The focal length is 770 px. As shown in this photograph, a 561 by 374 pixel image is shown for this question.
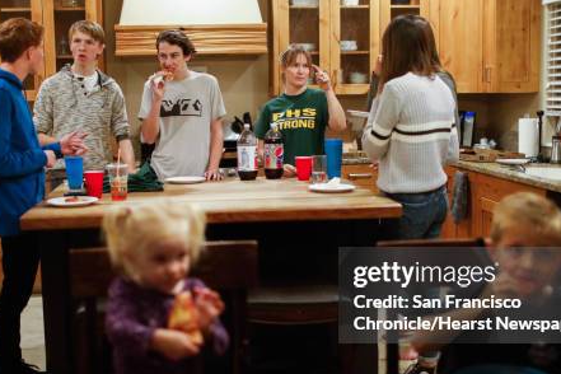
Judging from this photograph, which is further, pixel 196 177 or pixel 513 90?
pixel 513 90

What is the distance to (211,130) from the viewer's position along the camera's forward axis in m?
3.56

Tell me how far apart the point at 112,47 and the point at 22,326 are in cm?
210

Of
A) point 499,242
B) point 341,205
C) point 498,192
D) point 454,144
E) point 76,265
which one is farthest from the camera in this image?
point 498,192

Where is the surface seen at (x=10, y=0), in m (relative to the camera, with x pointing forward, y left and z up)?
(4.84, 1.70, 1.18)

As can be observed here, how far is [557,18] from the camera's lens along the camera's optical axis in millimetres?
4699

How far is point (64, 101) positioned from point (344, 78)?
2.24 m

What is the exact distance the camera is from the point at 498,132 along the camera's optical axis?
5.49 m

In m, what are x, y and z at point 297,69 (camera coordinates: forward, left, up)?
(3.39, -0.07, 0.52)

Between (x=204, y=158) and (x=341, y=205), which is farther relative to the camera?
(x=204, y=158)

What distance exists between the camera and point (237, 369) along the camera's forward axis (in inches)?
58.0

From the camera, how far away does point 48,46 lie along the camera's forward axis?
485cm

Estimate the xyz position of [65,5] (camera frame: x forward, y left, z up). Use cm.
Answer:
(490, 137, 116)

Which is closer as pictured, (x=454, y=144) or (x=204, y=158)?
(x=454, y=144)

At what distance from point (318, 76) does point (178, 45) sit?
2.01 ft

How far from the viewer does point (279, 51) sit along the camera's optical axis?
510 cm

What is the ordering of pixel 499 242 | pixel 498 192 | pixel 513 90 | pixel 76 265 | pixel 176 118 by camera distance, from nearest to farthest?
pixel 499 242, pixel 76 265, pixel 176 118, pixel 498 192, pixel 513 90

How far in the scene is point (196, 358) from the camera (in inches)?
48.1

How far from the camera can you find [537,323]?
1.23 meters

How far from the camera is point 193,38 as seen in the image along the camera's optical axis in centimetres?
488

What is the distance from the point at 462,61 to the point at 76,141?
10.1 feet

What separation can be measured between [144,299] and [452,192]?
12.4ft

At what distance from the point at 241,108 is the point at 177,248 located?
4.35 metres
